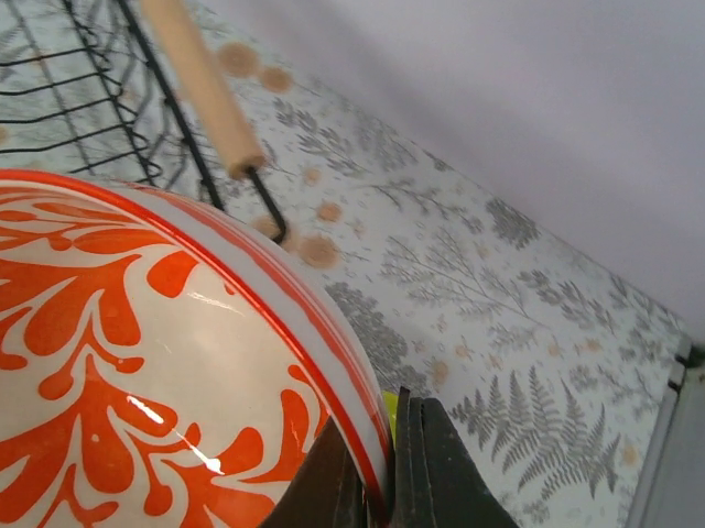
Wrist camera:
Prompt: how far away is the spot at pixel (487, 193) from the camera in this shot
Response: ~0.454 m

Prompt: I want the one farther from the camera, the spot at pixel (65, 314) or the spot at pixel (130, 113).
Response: the spot at pixel (130, 113)

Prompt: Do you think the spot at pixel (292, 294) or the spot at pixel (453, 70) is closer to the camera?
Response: the spot at pixel (292, 294)

